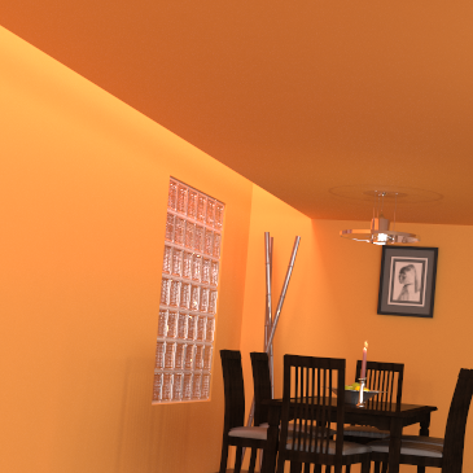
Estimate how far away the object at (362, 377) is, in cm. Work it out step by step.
Edge pixels: (364, 340), (360, 404)
True size ~ 31.4 cm
Size in the image = sqrt((364 - 360)**2 + (404 - 340)**2) = 64 px
Focal length ~ 1150 px
Depth = focal length * true size / size in the image = 1150 * 31.4 / 64 = 564.2 cm
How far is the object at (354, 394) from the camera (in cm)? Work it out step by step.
Edge pixels: (327, 391), (379, 397)
True size ~ 26.9 cm
Size in the image = sqrt((379 - 327)**2 + (397 - 391)**2) = 52 px
Depth = focal length * true size / size in the image = 1150 * 26.9 / 52 = 594.9 cm
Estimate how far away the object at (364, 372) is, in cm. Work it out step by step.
Edge pixels: (366, 343), (361, 402)
True size ~ 32.0 cm
Size in the image = sqrt((366 - 361)**2 + (402 - 343)**2) = 59 px
Depth = focal length * true size / size in the image = 1150 * 32.0 / 59 = 623.7 cm
